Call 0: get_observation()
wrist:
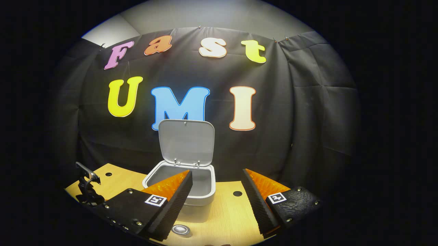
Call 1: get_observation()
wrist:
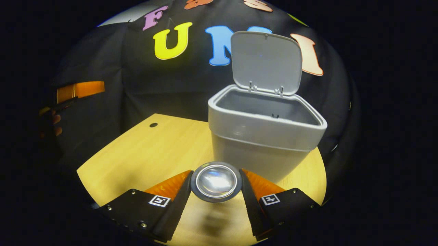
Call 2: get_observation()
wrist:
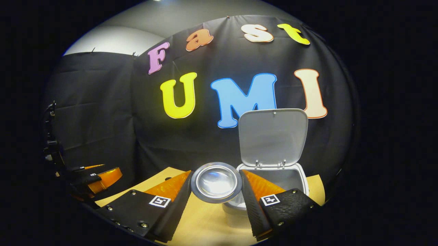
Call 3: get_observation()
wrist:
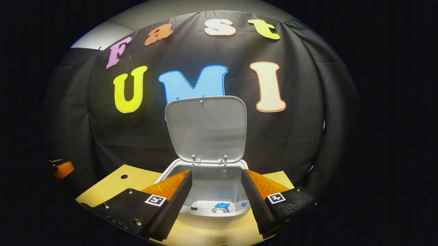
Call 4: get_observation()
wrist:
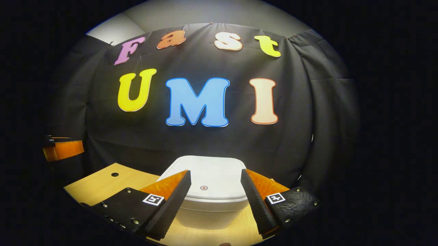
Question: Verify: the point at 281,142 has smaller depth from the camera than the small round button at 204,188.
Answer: No.

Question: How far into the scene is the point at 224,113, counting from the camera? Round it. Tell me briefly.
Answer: It's 55 centimeters away.

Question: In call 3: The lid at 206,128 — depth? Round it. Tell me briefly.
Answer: The camera is 26 centimeters from the lid at 206,128.

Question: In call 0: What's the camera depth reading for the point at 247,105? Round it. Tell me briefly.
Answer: 62 centimeters, roughly.

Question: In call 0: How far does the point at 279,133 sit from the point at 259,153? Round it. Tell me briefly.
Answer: Estimated: 21 centimeters.

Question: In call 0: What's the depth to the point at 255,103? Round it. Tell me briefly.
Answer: Roughly 63 centimeters from the viewpoint.

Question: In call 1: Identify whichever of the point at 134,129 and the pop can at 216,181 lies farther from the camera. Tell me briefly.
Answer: The point at 134,129 is farther.

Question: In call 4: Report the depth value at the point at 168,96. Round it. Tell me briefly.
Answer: 52 centimeters or so.

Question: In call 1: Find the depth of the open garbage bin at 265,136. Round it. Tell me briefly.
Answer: Around 13 centimeters.

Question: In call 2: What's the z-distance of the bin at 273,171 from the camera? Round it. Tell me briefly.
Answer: Estimated at 27 centimeters.

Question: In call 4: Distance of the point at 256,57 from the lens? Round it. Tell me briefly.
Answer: Around 52 centimeters.

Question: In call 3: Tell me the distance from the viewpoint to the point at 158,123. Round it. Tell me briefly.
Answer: It's 51 centimeters away.

